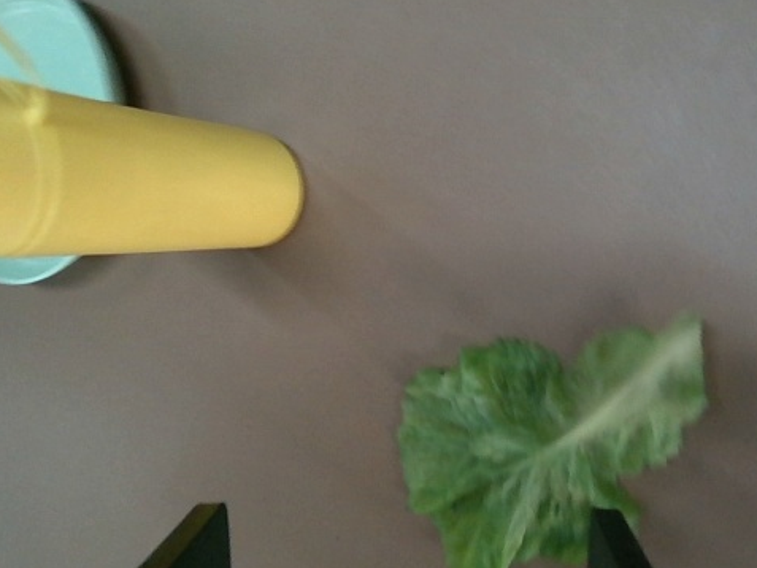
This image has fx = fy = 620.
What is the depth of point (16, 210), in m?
0.19
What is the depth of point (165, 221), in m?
0.25
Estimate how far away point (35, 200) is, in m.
0.19
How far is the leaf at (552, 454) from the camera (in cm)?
30.9
